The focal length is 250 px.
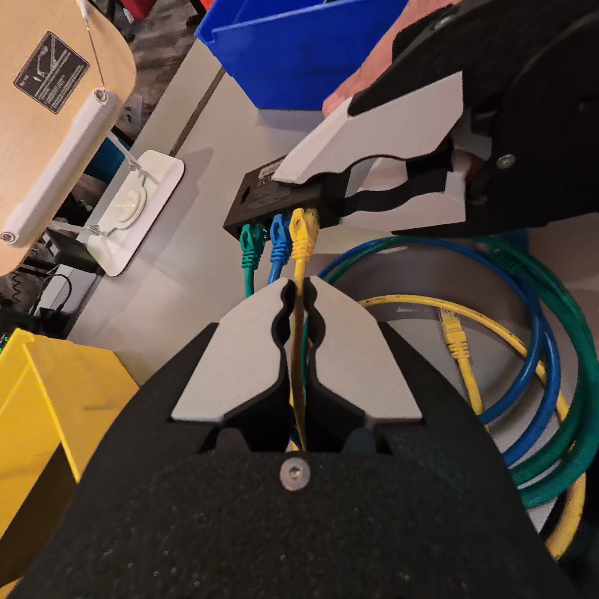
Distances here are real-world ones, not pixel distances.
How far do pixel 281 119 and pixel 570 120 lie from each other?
0.34 m

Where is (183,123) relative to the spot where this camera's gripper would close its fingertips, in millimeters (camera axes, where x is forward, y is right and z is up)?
(316, -210, 312)

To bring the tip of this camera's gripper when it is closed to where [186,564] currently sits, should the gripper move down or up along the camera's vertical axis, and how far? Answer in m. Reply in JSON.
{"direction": "down", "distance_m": 0.051}

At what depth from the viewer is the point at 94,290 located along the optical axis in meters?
0.44

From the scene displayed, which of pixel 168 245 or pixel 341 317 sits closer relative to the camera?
pixel 341 317

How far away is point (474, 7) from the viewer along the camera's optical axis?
7.1 cm

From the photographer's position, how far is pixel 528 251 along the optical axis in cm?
17.9

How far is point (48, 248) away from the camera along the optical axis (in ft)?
1.40

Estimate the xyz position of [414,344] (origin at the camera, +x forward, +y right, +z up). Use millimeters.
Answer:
(196, 90, -35)

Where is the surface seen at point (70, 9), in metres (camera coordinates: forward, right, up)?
(0.270, -0.247, 0.312)

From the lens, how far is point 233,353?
8.1cm

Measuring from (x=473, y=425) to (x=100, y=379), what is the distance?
353mm

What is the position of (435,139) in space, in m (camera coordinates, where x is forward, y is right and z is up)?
(0.102, 0.055, 0.065)

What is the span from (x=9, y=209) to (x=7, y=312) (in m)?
0.21

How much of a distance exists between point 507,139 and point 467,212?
37 mm

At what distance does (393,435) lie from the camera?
5.9 cm

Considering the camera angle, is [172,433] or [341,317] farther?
[341,317]

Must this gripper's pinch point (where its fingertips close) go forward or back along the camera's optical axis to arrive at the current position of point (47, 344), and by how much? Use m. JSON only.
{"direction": "forward", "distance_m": 0.141}

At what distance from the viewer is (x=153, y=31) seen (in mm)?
2699

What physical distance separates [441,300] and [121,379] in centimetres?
35.8

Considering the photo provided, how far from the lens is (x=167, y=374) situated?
74 millimetres

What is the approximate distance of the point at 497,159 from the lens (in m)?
0.10

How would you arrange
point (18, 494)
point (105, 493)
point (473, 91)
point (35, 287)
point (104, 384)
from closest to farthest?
1. point (105, 493)
2. point (473, 91)
3. point (104, 384)
4. point (18, 494)
5. point (35, 287)

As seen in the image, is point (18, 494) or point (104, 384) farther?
point (18, 494)

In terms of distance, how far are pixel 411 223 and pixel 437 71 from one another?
0.222 ft

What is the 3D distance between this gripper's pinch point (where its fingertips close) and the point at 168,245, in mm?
312

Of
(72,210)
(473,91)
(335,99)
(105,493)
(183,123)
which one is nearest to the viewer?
(105,493)
